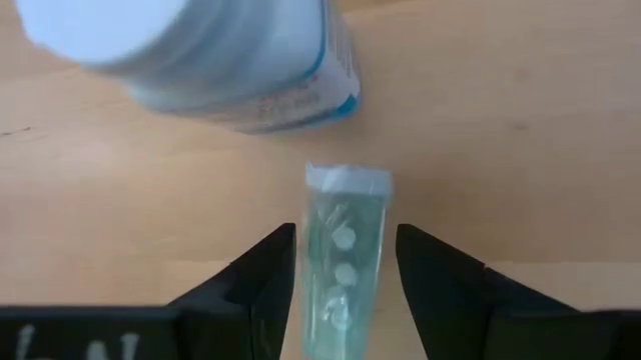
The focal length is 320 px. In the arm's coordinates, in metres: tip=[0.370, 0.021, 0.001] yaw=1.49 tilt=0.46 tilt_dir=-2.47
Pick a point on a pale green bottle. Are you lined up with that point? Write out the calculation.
Pale green bottle: at (344, 249)
Where the gripper would land: (350, 231)
Error right in the picture ≈ -0.003 m
Error up in the picture ≈ -0.006 m
Picture right, in the arm's axes = (cos(yaw), sin(yaw)) = (cos(1.49), sin(1.49)) = (0.081, 0.997)
Picture up, in the arm's axes = (-sin(yaw), cos(yaw)) = (-0.997, 0.081)
Move = error right · picture right + error up · picture up = -0.003 · (0.081, 0.997) + (-0.006) · (-0.997, 0.081) = (0.006, -0.003) m
New position = tip + move = (0.370, 0.021) + (0.006, -0.003) = (0.376, 0.018) m
Length of the move = √(0.006² + (-0.003)²) = 0.007 m
Lined up (within 0.02 m)? 0.007 < 0.02, so yes
